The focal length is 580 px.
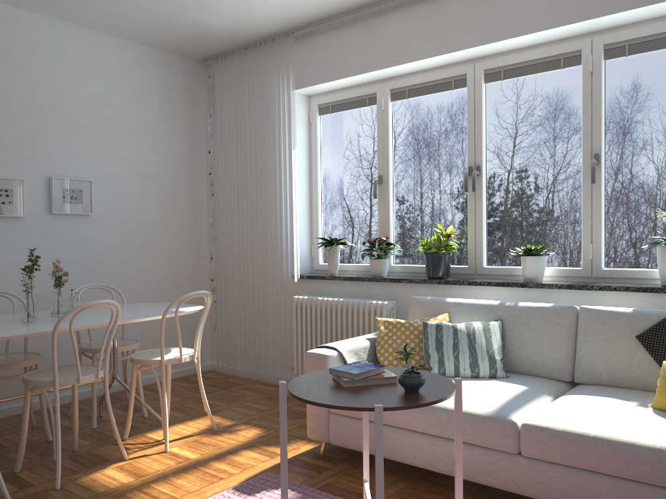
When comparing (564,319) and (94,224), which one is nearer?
(564,319)

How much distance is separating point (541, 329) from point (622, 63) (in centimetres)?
167

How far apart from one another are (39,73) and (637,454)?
4.43m

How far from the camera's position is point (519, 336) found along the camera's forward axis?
3.19 metres

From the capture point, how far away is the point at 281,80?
468cm

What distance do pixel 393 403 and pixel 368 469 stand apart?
74 centimetres

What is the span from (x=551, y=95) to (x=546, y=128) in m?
0.21

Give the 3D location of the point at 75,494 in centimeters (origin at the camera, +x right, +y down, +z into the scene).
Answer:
(-124, 113, 278)

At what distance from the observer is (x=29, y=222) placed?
4.19 meters

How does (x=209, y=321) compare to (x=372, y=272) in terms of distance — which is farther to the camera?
(x=209, y=321)

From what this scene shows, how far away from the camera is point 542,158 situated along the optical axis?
12.2 ft

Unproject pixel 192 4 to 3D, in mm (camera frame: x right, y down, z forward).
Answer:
(-997, -1819, 4104)

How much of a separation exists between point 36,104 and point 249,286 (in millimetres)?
2141

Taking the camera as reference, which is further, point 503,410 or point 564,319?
point 564,319

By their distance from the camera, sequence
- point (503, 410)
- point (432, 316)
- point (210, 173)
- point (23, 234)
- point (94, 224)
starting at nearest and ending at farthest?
point (503, 410) → point (432, 316) → point (23, 234) → point (94, 224) → point (210, 173)

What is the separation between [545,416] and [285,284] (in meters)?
2.65

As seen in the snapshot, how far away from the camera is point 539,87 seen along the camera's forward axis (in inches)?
147

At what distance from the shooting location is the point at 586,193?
3526 mm

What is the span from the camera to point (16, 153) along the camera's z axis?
412 centimetres

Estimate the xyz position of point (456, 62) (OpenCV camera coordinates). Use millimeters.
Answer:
(868, -1380, 4038)

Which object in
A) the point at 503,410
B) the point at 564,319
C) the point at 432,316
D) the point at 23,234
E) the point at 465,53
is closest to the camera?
the point at 503,410

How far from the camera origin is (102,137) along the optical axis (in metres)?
4.62

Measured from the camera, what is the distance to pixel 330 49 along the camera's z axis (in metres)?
4.47
